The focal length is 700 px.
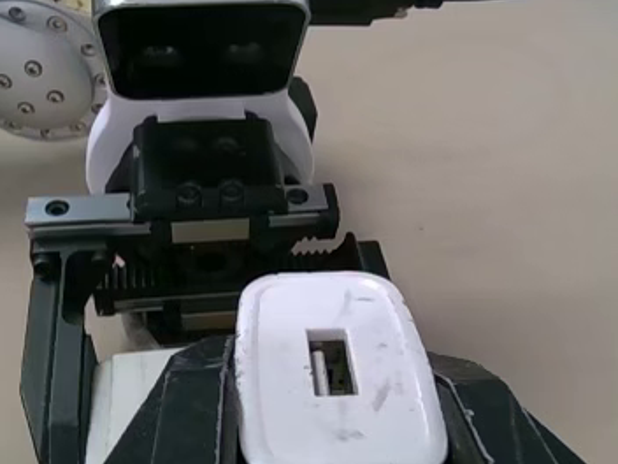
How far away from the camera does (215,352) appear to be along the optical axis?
0.284ft

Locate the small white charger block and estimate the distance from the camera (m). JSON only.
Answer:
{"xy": [337, 405], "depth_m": 0.074}

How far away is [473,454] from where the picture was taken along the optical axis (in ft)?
0.223

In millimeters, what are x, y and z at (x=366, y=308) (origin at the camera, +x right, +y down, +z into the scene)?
(7, 10, 88)

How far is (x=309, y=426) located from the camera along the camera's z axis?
0.235ft

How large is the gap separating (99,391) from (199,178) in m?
0.057

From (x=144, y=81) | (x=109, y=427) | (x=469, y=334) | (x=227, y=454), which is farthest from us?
(x=469, y=334)

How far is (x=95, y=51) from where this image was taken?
0.748 ft

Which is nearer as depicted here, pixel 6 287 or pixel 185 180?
pixel 185 180

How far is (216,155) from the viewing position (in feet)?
0.567

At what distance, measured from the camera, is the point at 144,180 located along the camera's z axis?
6.48 inches

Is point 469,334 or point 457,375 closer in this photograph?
point 457,375

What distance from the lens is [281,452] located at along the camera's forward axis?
0.069 m

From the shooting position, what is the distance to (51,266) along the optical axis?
0.162 metres

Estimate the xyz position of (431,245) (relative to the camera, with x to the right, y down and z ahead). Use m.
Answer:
(0.042, 0.005, 0.245)

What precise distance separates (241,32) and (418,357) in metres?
0.087

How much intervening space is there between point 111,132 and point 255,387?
125 mm

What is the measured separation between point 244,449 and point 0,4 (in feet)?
0.658
